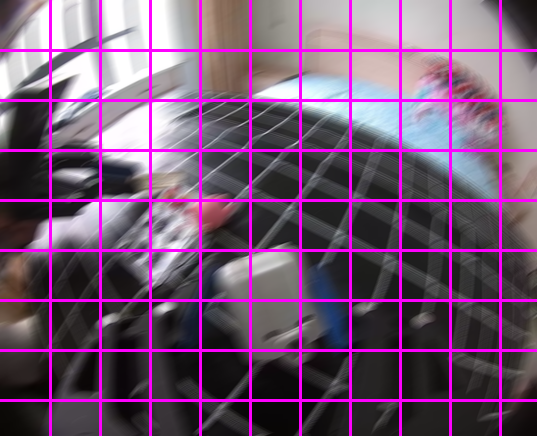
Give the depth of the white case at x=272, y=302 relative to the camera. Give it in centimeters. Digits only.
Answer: 10.2
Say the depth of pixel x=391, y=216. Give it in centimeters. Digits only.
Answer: 17.2
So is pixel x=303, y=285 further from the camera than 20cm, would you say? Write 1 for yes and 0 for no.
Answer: 0
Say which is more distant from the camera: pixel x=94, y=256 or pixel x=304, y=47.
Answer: pixel x=304, y=47
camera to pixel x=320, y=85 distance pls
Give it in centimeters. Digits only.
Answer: 122.5
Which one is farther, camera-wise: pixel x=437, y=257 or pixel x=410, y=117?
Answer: pixel x=410, y=117
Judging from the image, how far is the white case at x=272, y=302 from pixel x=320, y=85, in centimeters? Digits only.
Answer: 155.2
